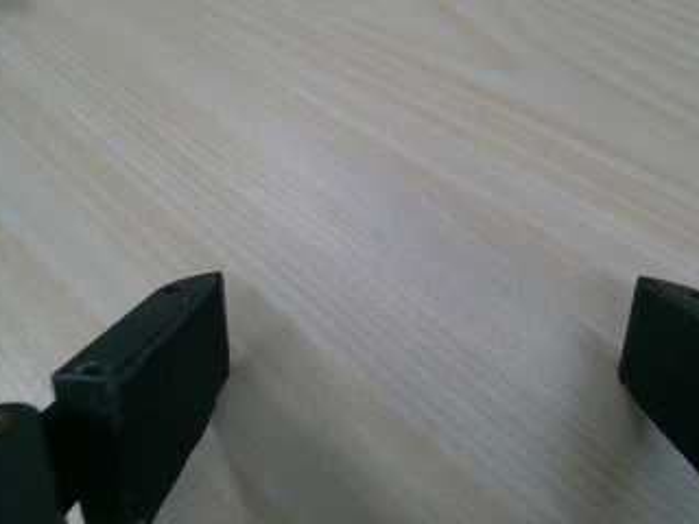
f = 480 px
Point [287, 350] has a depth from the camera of 4.3 in.
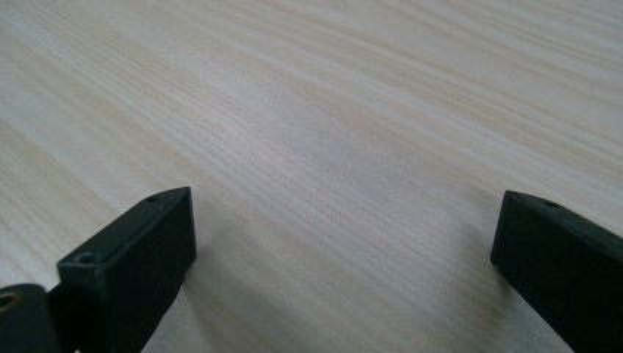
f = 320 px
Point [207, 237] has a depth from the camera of 4.2 in.
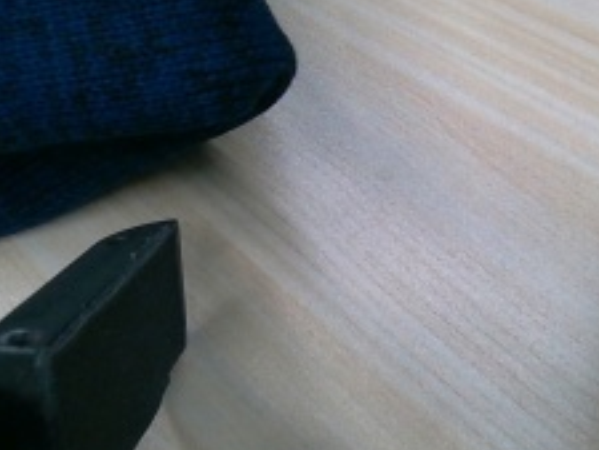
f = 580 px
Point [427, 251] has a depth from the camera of 4.4 in.
